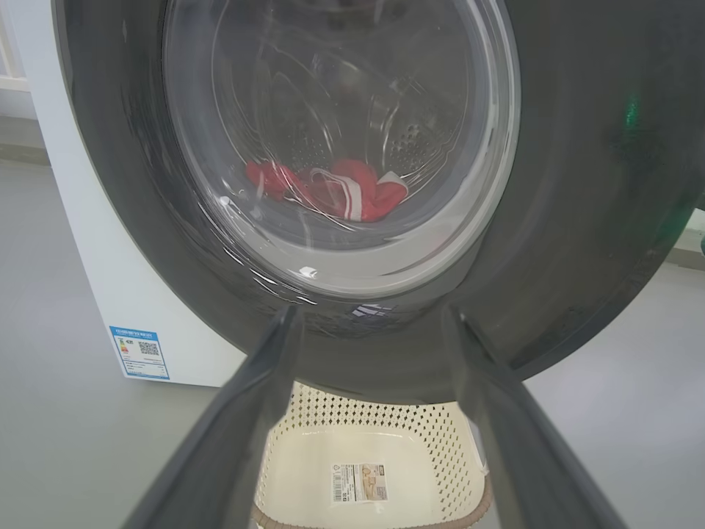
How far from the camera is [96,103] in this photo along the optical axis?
338 mm

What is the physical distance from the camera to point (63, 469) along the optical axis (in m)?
0.496

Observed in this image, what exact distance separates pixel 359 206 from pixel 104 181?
281 mm

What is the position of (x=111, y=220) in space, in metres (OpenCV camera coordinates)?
(-0.284, -0.052, 0.436)

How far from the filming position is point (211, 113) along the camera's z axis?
404 mm

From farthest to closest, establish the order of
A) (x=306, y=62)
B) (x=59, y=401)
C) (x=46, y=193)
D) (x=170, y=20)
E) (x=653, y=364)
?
(x=46, y=193)
(x=653, y=364)
(x=59, y=401)
(x=306, y=62)
(x=170, y=20)

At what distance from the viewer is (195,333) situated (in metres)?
0.535

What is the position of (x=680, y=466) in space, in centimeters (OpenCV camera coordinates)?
(62.5, 38.5, 59.8)

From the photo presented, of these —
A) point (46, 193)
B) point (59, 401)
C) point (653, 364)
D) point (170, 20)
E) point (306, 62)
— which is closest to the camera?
point (170, 20)

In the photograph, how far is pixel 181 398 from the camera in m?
0.613

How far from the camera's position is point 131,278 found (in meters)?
0.485

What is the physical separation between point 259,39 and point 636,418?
0.941 m

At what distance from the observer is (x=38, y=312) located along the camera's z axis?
2.420 feet

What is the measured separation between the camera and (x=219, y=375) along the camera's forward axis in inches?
23.12

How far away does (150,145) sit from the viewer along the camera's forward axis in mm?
371

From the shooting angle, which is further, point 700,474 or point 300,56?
point 700,474

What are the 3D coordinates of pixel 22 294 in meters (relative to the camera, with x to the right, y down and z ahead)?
(-0.705, 0.065, 0.772)

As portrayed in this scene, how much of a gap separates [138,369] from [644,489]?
894 millimetres

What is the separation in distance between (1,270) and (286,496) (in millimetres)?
841

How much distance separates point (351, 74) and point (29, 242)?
0.983 metres

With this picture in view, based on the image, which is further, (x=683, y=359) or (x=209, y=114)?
(x=683, y=359)

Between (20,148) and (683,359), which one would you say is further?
(20,148)

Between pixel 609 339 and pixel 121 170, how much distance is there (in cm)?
110.0
